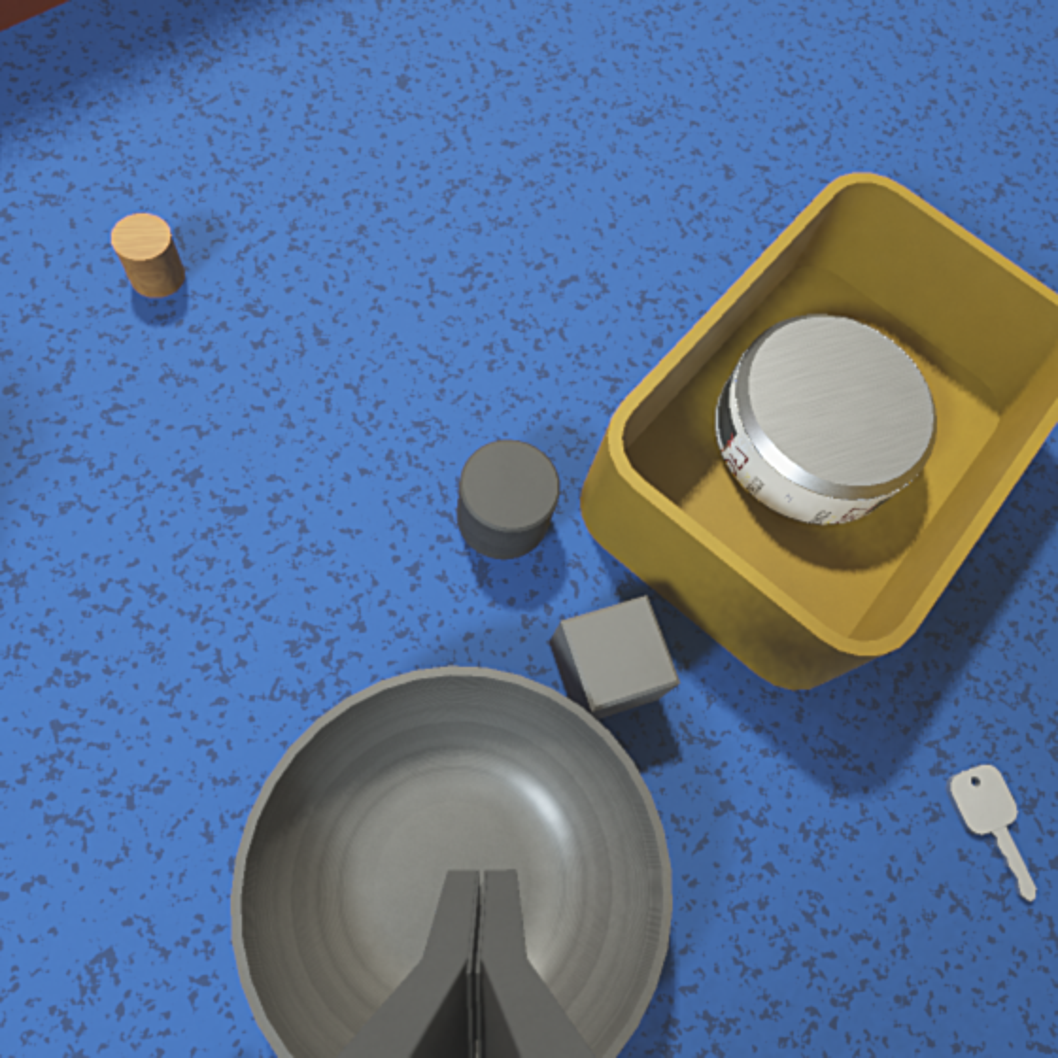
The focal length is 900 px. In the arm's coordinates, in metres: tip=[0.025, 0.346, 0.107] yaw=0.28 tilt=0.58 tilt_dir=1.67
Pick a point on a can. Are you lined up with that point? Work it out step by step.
Can: pixel (824, 420)
Where the gripper would land: (454, 902)
Offset right in the picture: about 0.142 m
Offset up in the picture: about 0.177 m
Picture right, in the arm's axes = (cos(yaw), sin(yaw)) = (cos(0.28), sin(0.28)) = (0.961, 0.276)
Picture up, in the arm's axes = (-sin(yaw), cos(yaw)) = (-0.276, 0.961)
Move = offset right * picture right + offset up * picture up = 0.142 * (0.961, 0.276) + 0.177 * (-0.276, 0.961) = (0.088, 0.209) m
Goal = tip + move = (0.025, 0.346) + (0.088, 0.209) = (0.113, 0.555) m
Length of the move = sqrt(0.088^2 + 0.209^2) = 0.227 m
Lined up (within 0.02 m)? 0.227 >= 0.02, so no
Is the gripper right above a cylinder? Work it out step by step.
Cylinder: pixel (507, 499)
Where the gripper would land: (454, 902)
Offset right in the picture: about 0.016 m
Offset up in the picture: about 0.139 m
Picture right, in the arm's axes = (cos(yaw), sin(yaw)) = (cos(0.28), sin(0.28)) = (0.961, 0.276)
Picture up, in the arm's axes = (-sin(yaw), cos(yaw)) = (-0.276, 0.961)
Move = offset right * picture right + offset up * picture up = 0.016 * (0.961, 0.276) + 0.139 * (-0.276, 0.961) = (-0.023, 0.138) m
Goal = tip + move = (0.025, 0.346) + (-0.023, 0.138) = (0.002, 0.484) m
Length of the move = sqrt((-0.023)^2 + 0.138^2) = 0.140 m
Lined up (within 0.02 m)? 0.140 >= 0.02, so no
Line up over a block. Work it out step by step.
Block: pixel (613, 658)
Where the gripper would land: (454, 902)
Offset right in the picture: about 0.053 m
Offset up in the picture: about 0.079 m
Picture right, in the arm's axes = (cos(yaw), sin(yaw)) = (cos(0.28), sin(0.28)) = (0.961, 0.276)
Picture up, in the arm's axes = (-sin(yaw), cos(yaw)) = (-0.276, 0.961)
Move = offset right * picture right + offset up * picture up = 0.053 * (0.961, 0.276) + 0.079 * (-0.276, 0.961) = (0.029, 0.091) m
Goal = tip + move = (0.025, 0.346) + (0.029, 0.091) = (0.054, 0.437) m
Length of the move = sqrt(0.029^2 + 0.091^2) = 0.096 m
Lined up to begin with (within 0.02 m)? 0.096 >= 0.02, so no
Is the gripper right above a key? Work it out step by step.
Key: pixel (990, 817)
Where the gripper would land: (454, 902)
Offset right in the picture: about 0.204 m
Offset up in the picture: about 0.028 m
Picture right, in the arm's axes = (cos(yaw), sin(yaw)) = (cos(0.28), sin(0.28)) = (0.961, 0.276)
Picture up, in the arm's axes = (-sin(yaw), cos(yaw)) = (-0.276, 0.961)
Move = offset right * picture right + offset up * picture up = 0.204 * (0.961, 0.276) + 0.028 * (-0.276, 0.961) = (0.188, 0.083) m
Goal = tip + move = (0.025, 0.346) + (0.188, 0.083) = (0.213, 0.429) m
Length of the move = sqrt(0.188^2 + 0.083^2) = 0.206 m
Lined up (within 0.02 m)? 0.206 >= 0.02, so no
